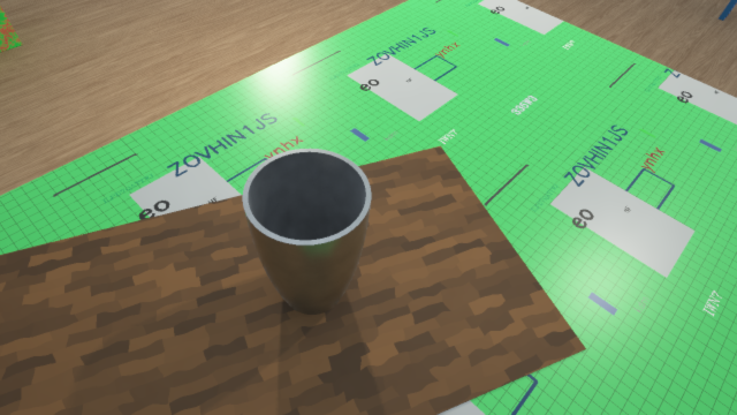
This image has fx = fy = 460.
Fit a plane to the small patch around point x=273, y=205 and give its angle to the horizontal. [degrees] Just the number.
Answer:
86
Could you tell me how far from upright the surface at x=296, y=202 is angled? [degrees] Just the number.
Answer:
5
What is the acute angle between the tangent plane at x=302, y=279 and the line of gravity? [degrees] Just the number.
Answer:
4
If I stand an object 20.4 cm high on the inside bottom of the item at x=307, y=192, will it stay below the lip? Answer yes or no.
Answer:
No.
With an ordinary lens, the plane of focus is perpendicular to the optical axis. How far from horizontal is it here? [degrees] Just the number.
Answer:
40
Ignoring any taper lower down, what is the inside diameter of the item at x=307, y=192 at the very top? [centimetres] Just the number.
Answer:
8.2
